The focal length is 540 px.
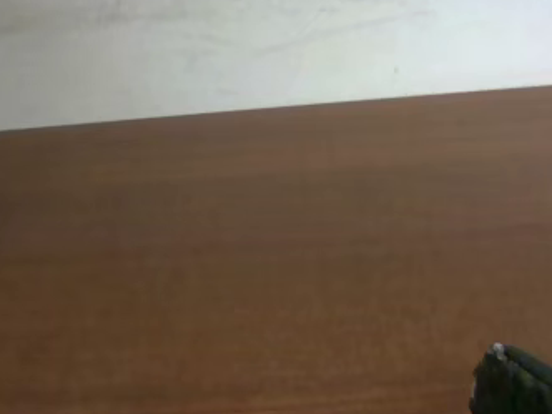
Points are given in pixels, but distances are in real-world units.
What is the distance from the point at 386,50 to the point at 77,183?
1.167 ft

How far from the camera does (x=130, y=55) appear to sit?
0.58 meters

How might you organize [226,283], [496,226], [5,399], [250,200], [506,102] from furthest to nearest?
[506,102] → [250,200] → [496,226] → [226,283] → [5,399]

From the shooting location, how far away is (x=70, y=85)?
0.60 metres

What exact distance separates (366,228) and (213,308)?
136 millimetres

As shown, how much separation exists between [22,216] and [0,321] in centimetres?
13.6

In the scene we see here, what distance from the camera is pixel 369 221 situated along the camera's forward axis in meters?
0.43

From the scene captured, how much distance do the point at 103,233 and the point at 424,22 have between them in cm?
39.5

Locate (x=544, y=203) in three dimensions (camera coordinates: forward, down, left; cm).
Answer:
(43.2, -0.3, -20.6)

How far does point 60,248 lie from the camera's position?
42.6 centimetres

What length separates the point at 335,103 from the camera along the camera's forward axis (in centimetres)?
62.4

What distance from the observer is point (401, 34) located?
1.909 ft

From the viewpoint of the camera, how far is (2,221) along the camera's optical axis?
0.46m

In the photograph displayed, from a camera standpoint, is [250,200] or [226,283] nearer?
[226,283]

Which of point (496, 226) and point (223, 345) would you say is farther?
point (496, 226)

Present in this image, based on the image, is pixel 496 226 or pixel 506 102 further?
pixel 506 102

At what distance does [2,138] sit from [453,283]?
524 mm

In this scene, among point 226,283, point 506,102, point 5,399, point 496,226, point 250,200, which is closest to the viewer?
point 5,399

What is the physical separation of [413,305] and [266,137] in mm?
270

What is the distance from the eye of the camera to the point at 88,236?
437 millimetres

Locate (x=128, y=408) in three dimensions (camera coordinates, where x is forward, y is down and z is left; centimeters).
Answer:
(29.7, 11.0, 8.1)

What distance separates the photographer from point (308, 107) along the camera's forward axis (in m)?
0.62

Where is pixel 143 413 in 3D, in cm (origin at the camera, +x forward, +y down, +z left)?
(29.4, 11.2, 7.2)
